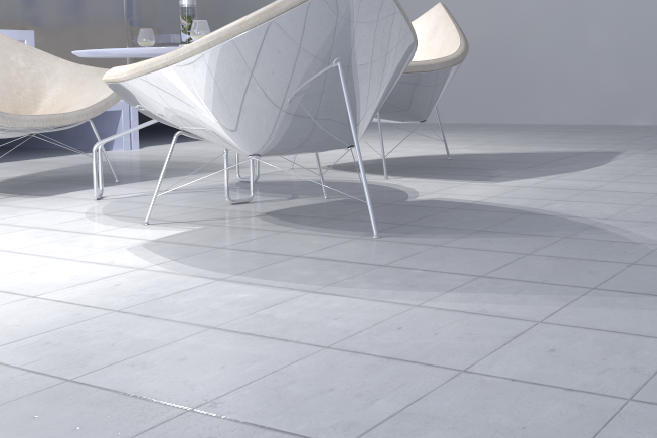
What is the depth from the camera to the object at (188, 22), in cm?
332.3
